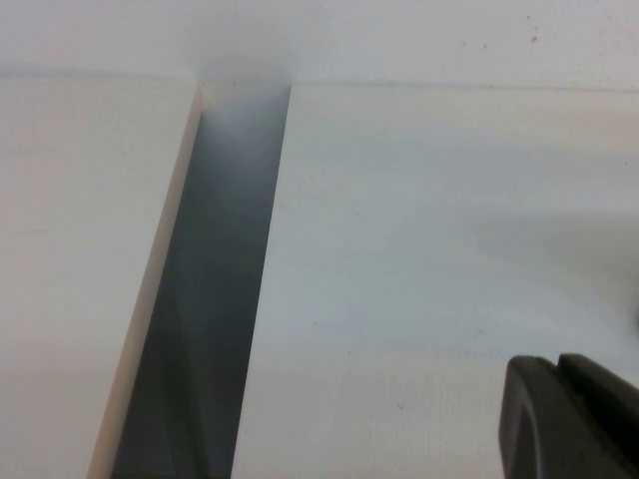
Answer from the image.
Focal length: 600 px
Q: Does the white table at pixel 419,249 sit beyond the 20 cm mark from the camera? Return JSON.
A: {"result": true}
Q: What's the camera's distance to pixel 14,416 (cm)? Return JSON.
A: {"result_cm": 28.9}
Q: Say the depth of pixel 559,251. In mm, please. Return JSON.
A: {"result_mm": 389}
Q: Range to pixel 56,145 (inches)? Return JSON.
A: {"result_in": 19.1}
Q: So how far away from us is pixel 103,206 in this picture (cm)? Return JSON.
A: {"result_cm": 42.1}
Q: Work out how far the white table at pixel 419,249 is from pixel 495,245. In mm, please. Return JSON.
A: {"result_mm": 51}
